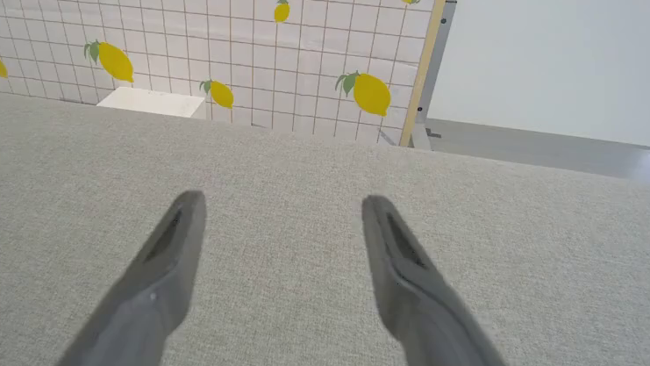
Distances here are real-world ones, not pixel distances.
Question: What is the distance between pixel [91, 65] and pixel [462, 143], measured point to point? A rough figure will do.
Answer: ~957 mm

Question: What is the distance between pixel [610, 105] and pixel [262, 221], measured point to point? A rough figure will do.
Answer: ~1083 mm

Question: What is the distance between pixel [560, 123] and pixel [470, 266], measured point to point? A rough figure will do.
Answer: ~972 mm

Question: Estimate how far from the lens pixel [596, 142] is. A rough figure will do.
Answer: ~1159 mm

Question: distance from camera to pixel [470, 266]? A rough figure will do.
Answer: ~315 mm

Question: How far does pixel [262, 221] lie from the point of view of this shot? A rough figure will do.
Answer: ~320 mm

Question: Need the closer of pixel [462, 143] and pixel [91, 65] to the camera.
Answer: pixel [91, 65]

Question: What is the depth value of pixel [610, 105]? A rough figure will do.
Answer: ~1100 mm

